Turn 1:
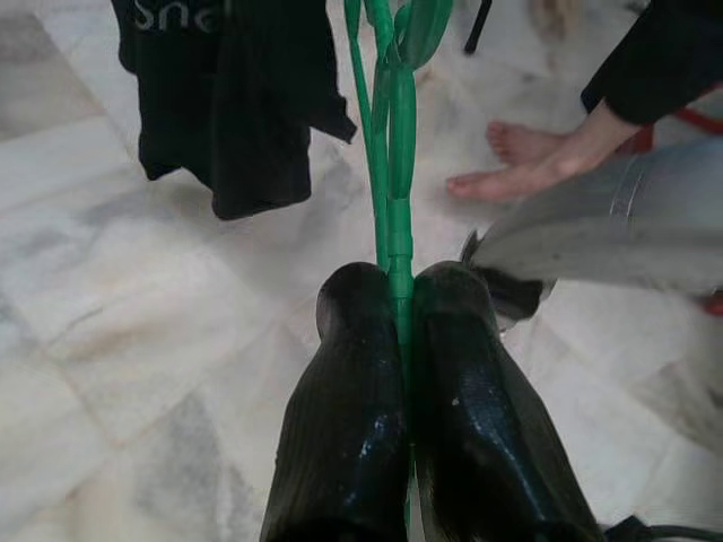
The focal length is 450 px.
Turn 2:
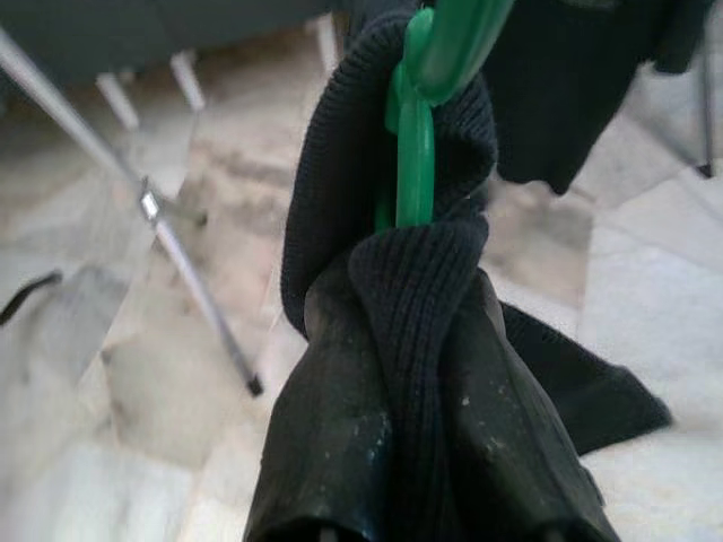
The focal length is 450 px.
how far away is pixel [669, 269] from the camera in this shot 85.9 cm
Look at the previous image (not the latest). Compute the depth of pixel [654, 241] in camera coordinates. 27.2 cm
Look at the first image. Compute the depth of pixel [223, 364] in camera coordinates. 73.9 cm
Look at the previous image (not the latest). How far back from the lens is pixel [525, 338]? 83.9 cm
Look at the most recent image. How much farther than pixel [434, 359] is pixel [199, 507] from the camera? 65.4 cm
